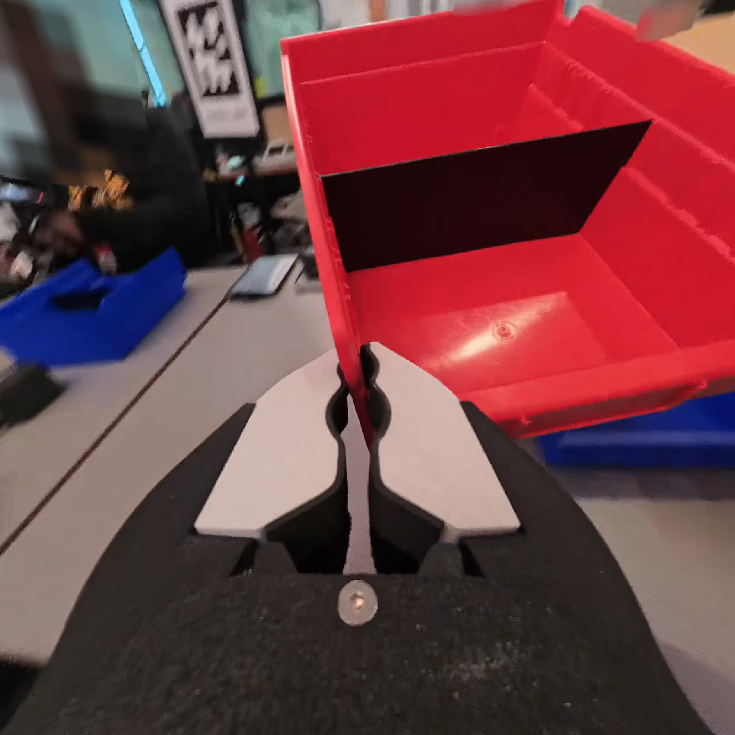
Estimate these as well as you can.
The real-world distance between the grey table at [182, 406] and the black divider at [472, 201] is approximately 427mm.
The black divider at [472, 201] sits 213mm from the camera.
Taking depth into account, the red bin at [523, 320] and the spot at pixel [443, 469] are 172mm apart.
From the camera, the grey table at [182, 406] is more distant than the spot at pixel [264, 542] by 387mm.
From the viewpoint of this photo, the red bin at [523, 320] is 216mm away.
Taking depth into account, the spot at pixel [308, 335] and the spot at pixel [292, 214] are 3528mm apart.
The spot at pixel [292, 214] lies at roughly 3610mm from the camera.
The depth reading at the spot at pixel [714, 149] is 172mm.
